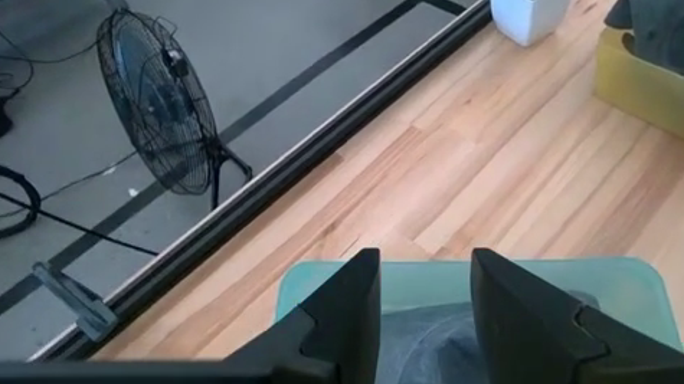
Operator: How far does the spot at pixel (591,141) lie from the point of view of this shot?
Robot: 1.4 feet
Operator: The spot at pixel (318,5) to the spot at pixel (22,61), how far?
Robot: 4.6 feet
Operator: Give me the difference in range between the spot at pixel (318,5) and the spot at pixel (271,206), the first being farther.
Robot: 6.0 feet
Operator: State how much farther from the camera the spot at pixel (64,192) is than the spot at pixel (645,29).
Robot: 4.5 feet
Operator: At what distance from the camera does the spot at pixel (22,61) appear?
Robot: 7.5 feet
